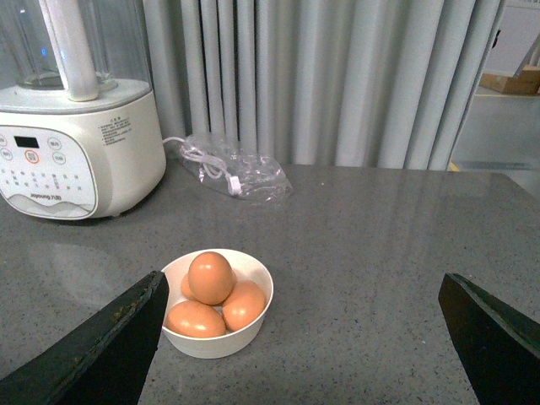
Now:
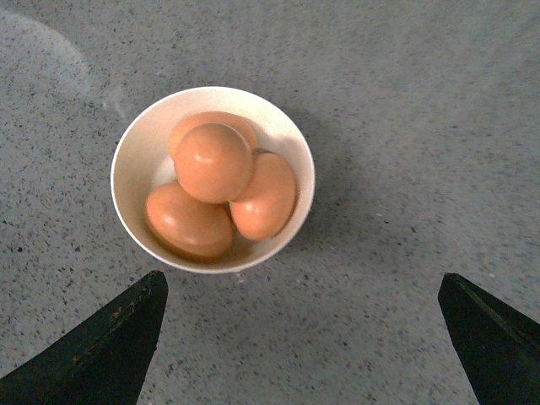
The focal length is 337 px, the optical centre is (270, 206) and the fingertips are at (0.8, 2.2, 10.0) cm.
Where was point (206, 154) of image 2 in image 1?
[206, 263]
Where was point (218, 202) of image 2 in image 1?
[213, 298]
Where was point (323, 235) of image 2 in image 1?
[291, 333]
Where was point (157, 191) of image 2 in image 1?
[175, 304]
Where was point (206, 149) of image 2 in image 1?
[206, 261]
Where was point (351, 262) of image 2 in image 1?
[315, 347]
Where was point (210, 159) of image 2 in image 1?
[208, 265]
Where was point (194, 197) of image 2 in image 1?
[199, 298]
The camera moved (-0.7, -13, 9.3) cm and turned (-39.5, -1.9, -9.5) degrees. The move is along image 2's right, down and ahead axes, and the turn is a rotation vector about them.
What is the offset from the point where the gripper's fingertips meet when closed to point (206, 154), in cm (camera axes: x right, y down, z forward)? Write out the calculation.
Match in image 1: (206, 263)
Lens distortion: small
Without the rotation = (206, 263) rotated by (39.5, 1.9, 9.5) degrees = (221, 1)
Disparity in y = 1 - 154 = -153 px
Pixels from centre = 1 - 206 = -205 px
Depth = (focal length × move down - pixels from centre × move ahead) / disparity = (337 × (-13) - (-205) × 9.3) / (-153) = (-4381 - (-1906.5)) / (-153) = -2474.5 / (-153) = 16.2 cm
Right of the camera = (x - centre x) × depth / focal length = (206 - 270) × 16.2 / 337 = -3.1 cm
Down from the camera = (y - centre y) × depth / focal length = (154 - 206) × 16.2 / 337 = -2.5 cm
Offset = (right, down, depth) - fingertips = (-3.1, -2.5, 16.2) - (0.8, 2.2, 10.0) = (-3.9, -4.7, 6.2) cm
If I closed now, would that point be between the fingertips? no
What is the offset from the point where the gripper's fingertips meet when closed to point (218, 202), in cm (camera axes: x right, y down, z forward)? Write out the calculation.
Match in image 1: (213, 298)
Lens distortion: small
Without the rotation = (213, 298) rotated by (39.5, 1.9, 9.5) degrees = (227, 45)
Disparity in y = 45 - 202 = -157 px
Pixels from centre = 45 - 206 = -161 px
Depth = (focal length × move down - pixels from centre × move ahead) / disparity = (337 × (-13) - (-161) × 9.3) / (-157) = (-4381 - (-1497.3)) / (-157) = -2883.7 / (-157) = 18.4 cm
Right of the camera = (x - centre x) × depth / focal length = (218 - 270) × 18.4 / 337 = -2.8 cm
Down from the camera = (y - centre y) × depth / focal length = (202 - 206) × 18.4 / 337 = -0.2 cm
Offset = (right, down, depth) - fingertips = (-2.8, -0.2, 18.4) - (0.8, 2.2, 10.0) = (-3.6, -2.4, 8.4) cm
If I closed now, would that point be between the fingertips? no
